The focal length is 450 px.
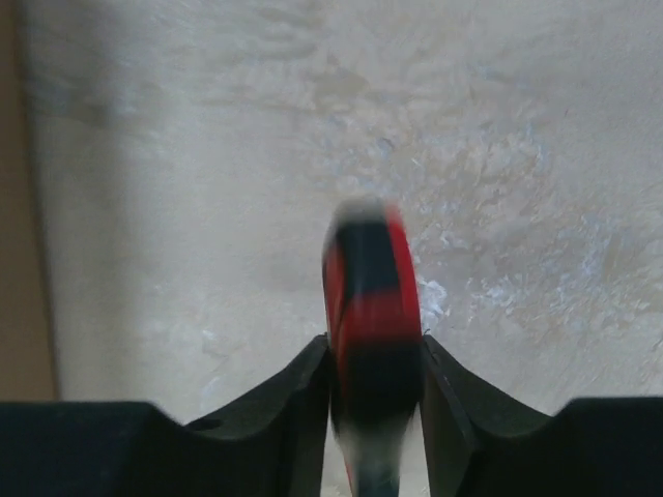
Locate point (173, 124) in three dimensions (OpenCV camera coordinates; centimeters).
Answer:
(-5.7, -4.5, 17.3)

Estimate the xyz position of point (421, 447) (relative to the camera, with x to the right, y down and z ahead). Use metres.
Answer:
(0.043, 0.096, 0.211)

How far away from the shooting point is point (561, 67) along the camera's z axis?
0.165 metres

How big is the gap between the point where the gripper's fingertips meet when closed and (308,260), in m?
0.051

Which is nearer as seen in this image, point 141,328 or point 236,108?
point 236,108

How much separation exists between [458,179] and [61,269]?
0.527 ft

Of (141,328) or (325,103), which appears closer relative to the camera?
(325,103)

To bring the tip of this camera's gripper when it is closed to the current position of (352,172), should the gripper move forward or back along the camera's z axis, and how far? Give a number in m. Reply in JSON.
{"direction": "forward", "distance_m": 0.030}

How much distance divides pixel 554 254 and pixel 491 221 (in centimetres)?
3.3

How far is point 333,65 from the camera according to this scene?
16.6 cm

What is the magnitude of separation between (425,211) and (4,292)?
0.150 metres

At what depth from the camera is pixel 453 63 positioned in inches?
6.52

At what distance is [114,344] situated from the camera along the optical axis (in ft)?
0.644

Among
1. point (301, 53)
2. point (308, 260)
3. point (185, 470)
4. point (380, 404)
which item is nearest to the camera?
point (185, 470)

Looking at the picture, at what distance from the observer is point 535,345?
0.647 ft

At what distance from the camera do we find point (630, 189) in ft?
0.583

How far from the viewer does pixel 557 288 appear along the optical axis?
190mm

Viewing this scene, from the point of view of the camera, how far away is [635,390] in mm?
204

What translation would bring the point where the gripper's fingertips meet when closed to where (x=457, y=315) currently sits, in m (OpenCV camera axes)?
(0.041, 0.001, 0.046)

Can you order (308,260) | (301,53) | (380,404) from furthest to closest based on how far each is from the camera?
(308,260) → (301,53) → (380,404)

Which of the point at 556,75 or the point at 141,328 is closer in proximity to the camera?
the point at 556,75

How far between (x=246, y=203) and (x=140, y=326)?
0.226ft

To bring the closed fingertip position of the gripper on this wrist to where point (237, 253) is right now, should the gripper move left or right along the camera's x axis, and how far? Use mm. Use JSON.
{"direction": "left", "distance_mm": 52}

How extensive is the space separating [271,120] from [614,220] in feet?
0.487

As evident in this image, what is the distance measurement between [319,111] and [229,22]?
43mm

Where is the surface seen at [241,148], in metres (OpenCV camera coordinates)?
(-0.033, -0.038, 0.175)

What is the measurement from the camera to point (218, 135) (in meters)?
0.173
